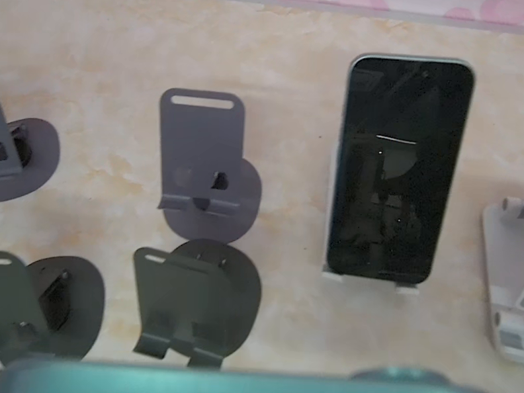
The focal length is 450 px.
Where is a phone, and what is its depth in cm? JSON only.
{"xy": [405, 114], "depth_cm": 26.4}
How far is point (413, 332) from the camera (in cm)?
31.2
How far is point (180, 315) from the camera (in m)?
0.275
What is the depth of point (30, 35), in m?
0.503
